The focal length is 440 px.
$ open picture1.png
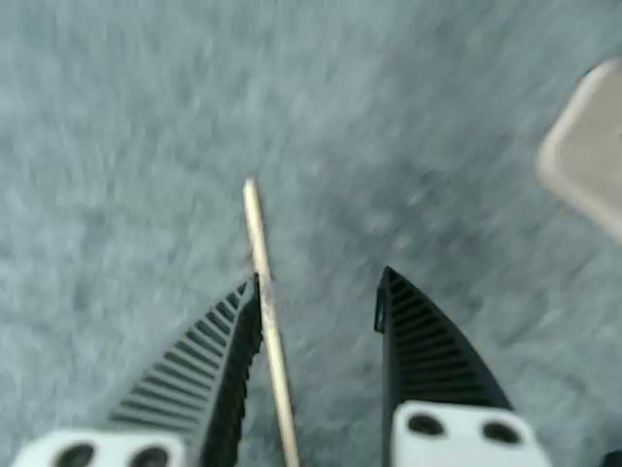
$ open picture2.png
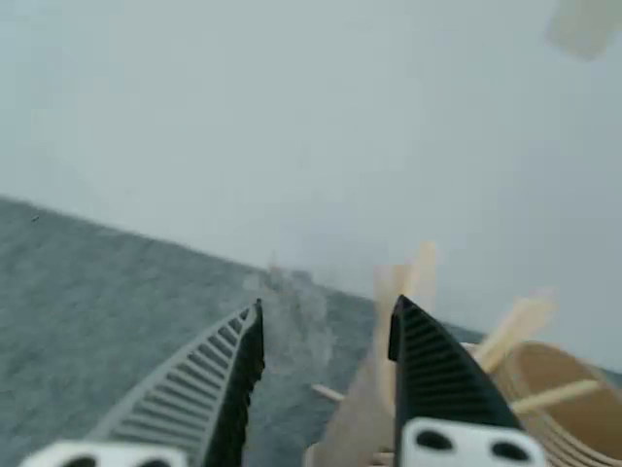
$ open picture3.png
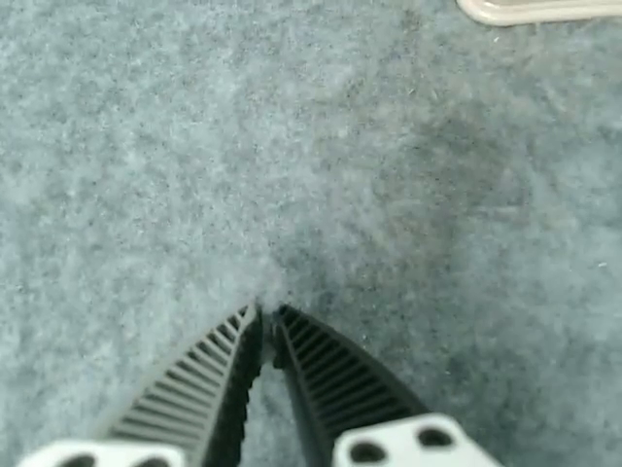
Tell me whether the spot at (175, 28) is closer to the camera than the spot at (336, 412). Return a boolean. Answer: False
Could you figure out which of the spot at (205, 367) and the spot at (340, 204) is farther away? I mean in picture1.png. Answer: The spot at (340, 204).
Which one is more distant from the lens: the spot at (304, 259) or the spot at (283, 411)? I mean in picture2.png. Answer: The spot at (304, 259).
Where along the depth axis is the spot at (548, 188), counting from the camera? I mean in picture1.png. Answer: Around 20.6 cm.
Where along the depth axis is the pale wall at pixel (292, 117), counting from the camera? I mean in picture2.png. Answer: Around 41.9 cm.
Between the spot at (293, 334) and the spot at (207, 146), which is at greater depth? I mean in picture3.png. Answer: The spot at (207, 146).
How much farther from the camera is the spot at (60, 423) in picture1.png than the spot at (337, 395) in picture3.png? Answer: 11.1 cm.
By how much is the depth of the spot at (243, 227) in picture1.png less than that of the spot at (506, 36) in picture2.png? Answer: 17.6 cm.
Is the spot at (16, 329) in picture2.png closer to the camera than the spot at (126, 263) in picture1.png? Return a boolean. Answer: False
